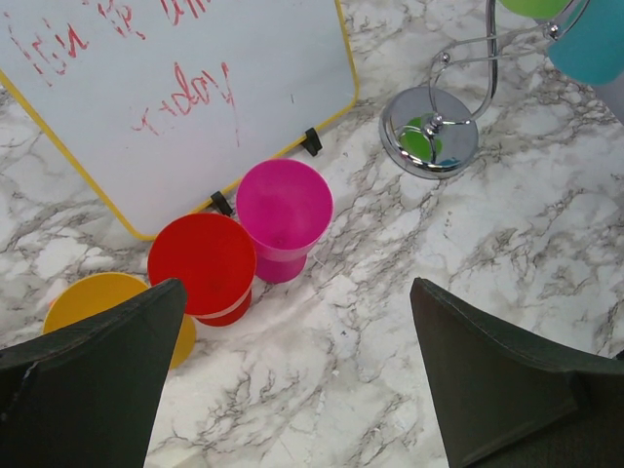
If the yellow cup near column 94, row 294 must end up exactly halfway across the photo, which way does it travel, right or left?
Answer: right
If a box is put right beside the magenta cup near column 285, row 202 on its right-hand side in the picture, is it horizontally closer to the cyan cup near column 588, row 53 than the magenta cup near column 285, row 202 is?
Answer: yes
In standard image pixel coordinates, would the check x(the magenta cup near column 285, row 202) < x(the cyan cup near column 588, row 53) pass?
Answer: yes
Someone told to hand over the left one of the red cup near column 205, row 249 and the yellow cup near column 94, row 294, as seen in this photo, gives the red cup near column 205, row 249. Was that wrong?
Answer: yes
